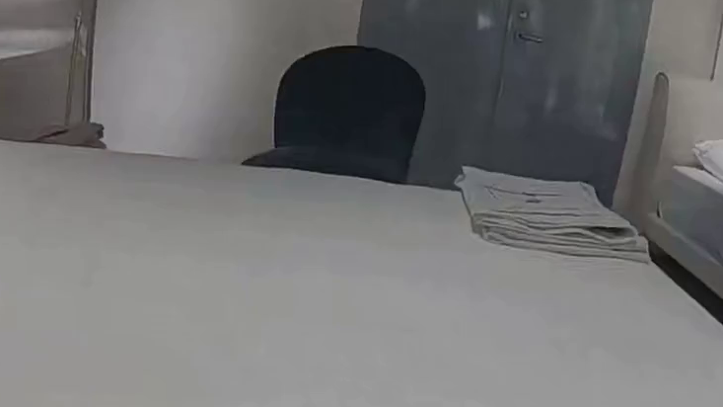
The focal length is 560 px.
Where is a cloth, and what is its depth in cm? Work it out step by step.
Pixel: (525, 213)
Edge pixels: (465, 203), (631, 225)
Apparent size = sqrt((631 - 465)^2 + (225 - 203)^2) = 167 px
Real size ≈ 29.8 cm
Distance = focal length * real size / apparent size = 560 * 29.8 / 167 = 99.9 cm
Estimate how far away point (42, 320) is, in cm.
46.3
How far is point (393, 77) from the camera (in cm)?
178.0
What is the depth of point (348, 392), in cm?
45.1
